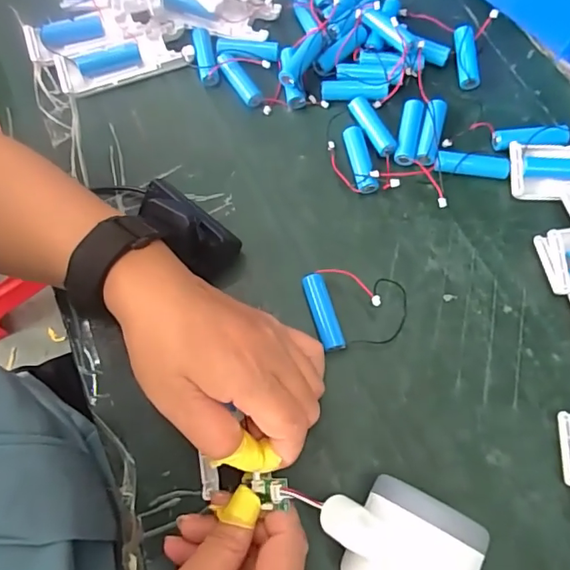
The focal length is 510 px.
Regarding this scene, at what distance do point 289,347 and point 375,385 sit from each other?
7.3 cm

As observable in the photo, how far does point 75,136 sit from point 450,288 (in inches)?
11.60

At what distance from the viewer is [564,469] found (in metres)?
0.296

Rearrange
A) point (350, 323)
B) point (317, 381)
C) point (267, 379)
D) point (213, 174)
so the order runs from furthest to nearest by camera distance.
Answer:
1. point (213, 174)
2. point (350, 323)
3. point (317, 381)
4. point (267, 379)

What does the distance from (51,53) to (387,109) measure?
0.265 metres

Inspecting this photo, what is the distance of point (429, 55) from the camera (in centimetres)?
37.9

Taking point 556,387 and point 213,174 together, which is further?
point 213,174

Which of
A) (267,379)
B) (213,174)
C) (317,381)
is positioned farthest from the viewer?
(213,174)

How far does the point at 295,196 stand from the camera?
35.9 centimetres

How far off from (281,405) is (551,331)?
188 mm

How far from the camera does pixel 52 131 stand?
1.255ft

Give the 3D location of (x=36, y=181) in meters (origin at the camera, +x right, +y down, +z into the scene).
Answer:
(-0.150, -0.063, 0.303)

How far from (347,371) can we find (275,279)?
0.077 metres

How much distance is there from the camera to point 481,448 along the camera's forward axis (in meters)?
0.306

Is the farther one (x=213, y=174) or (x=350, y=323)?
(x=213, y=174)

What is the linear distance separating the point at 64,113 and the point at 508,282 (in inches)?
13.62

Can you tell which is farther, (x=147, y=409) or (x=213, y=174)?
(x=213, y=174)

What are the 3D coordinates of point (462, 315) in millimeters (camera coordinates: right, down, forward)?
(114, 19, 332)

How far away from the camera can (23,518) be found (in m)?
0.265

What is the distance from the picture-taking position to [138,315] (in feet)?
0.854

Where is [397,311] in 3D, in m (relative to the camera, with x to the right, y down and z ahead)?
(0.072, 0.016, 0.331)

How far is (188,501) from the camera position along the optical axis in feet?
0.985

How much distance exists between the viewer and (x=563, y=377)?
0.318 metres
